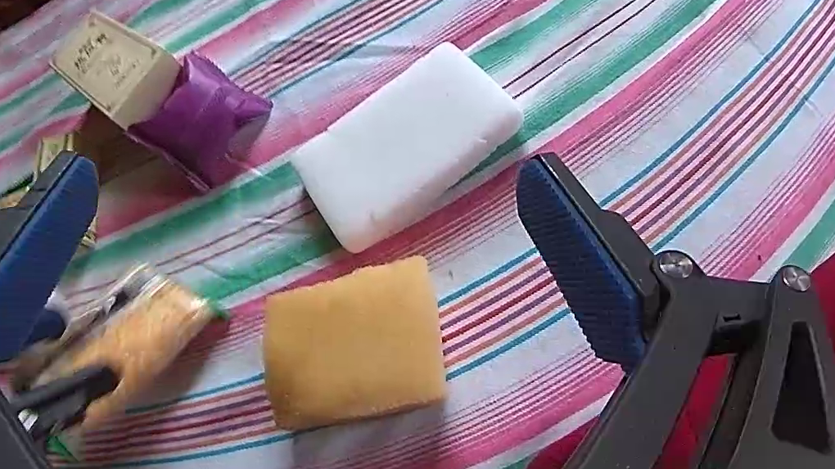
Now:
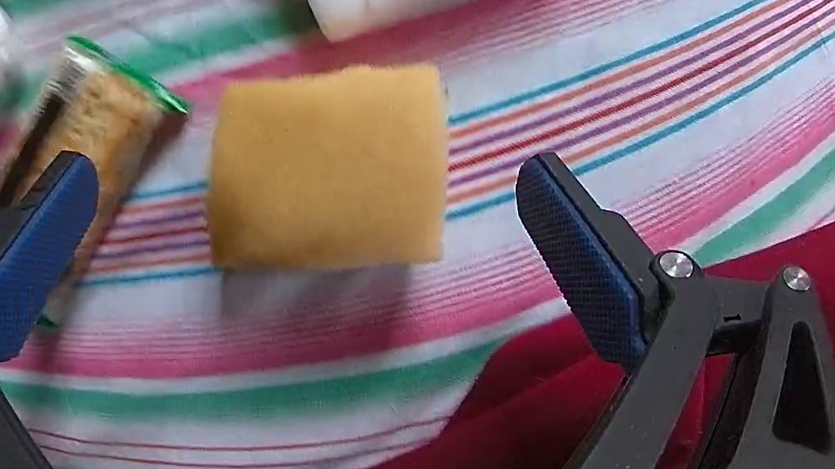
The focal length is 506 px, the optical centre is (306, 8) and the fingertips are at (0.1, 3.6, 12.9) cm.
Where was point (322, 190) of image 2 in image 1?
[347, 358]
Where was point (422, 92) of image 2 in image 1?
[413, 276]
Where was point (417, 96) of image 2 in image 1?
[410, 279]
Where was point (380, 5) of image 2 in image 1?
[383, 217]
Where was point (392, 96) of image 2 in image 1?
[391, 283]
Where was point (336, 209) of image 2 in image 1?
[360, 369]
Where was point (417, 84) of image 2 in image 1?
[409, 271]
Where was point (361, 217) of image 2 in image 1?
[380, 372]
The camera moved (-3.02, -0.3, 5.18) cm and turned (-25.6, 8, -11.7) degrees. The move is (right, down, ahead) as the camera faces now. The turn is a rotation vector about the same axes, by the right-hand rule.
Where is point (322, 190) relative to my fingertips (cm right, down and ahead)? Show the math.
Match in image 1: (347, 358)
Lens distortion: too large to triangulate
Depth by eye ≈ 12.7 cm
Right of the camera ≈ 0.4 cm
Down from the camera ≈ 4.8 cm
From the fingertips = (right, down, depth) - fingertips = (0.4, 4.8, 12.7) - (0.1, 3.6, 12.9) = (0.3, 1.2, -0.2) cm
Between the fingers? maybe
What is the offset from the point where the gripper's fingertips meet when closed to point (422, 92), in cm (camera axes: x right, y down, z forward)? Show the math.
Match in image 1: (413, 276)
Lens distortion: large, but it mostly cancels out here
Without the rotation = (413, 276) rotated by (25.6, -8, 11.7) degrees = (304, 35)
Shift in x = 304 - 422 = -118 px
Pixels from centre = 304 - 306 = -2 px
Depth = (focal length * move right - pixels from centre * move ahead) / shift = (506 * (-3.02) - (-2) * 5.18) / (-118) = (-1528.12 - (-10.36)) / (-118) = -1517.76 / (-118) = 12.9 cm
Right of the camera = (x - centre x) * depth / focal length = (422 - 306) * 12.9 / 506 = 3.0 cm
Down from the camera = (y - centre y) * depth / focal length = (92 - 8) * 12.9 / 506 = 2.1 cm
From the fingertips = (right, down, depth) - fingertips = (3.0, 2.1, 12.9) - (0.1, 3.6, 12.9) = (2.9, -1.5, 0.0) cm
Between the fingers? maybe
